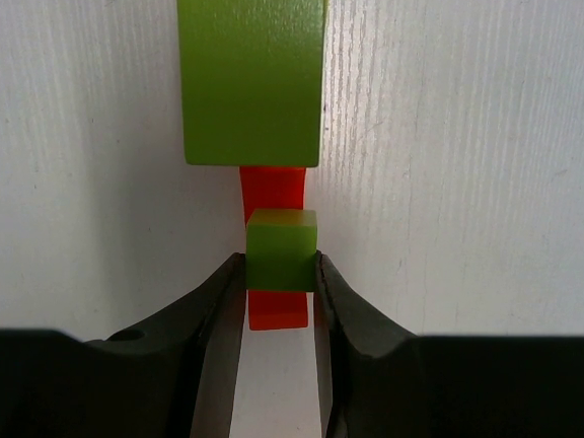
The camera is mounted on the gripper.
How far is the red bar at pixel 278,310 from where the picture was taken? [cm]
About 16.6 centimeters

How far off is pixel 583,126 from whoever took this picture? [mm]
About 177 millimeters

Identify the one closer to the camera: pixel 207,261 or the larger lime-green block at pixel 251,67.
The larger lime-green block at pixel 251,67

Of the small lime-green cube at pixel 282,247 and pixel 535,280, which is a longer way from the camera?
Pixel 535,280

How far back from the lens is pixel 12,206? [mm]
About 169 millimeters

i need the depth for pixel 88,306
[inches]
About 7.3 inches

